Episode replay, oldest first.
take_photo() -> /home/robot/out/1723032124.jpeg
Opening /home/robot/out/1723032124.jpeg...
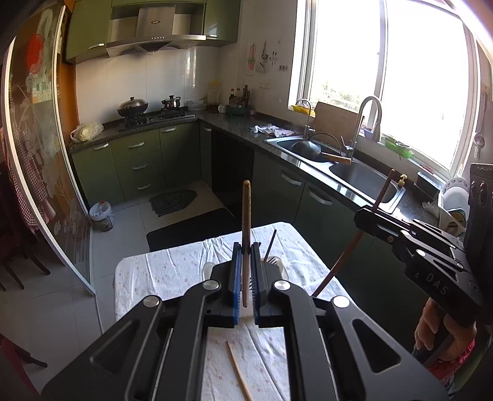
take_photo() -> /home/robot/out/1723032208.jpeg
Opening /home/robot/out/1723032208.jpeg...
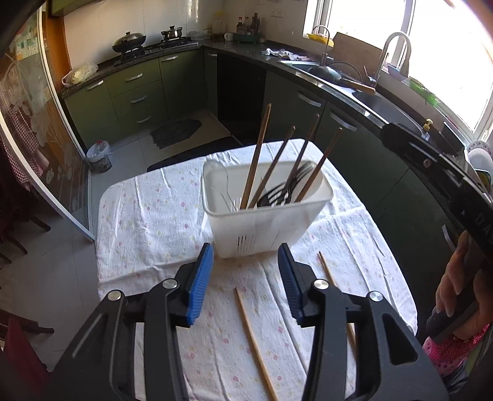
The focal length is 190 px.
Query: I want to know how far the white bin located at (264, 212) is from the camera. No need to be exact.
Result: 19 cm.
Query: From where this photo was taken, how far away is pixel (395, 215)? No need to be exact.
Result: 55 cm.
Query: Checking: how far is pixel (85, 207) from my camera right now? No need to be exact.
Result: 102 cm.
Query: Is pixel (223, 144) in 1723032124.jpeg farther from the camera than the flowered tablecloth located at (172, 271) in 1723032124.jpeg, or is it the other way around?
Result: Pixel (223, 144) in 1723032124.jpeg.
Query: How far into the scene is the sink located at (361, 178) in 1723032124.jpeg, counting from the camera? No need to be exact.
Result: 96 cm.
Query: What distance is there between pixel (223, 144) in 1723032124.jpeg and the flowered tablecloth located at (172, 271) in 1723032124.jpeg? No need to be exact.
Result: 113 cm.
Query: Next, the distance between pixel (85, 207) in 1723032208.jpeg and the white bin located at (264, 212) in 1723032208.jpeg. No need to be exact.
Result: 145 cm.
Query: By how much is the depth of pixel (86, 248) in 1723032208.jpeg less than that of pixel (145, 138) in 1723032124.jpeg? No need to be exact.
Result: 51 cm.
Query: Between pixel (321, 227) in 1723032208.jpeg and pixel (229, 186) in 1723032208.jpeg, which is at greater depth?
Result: Pixel (321, 227) in 1723032208.jpeg.
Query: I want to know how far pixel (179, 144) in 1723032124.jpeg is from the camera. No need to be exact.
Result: 169 cm.
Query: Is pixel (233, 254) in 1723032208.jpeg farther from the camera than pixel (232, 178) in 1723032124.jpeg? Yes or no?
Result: No.
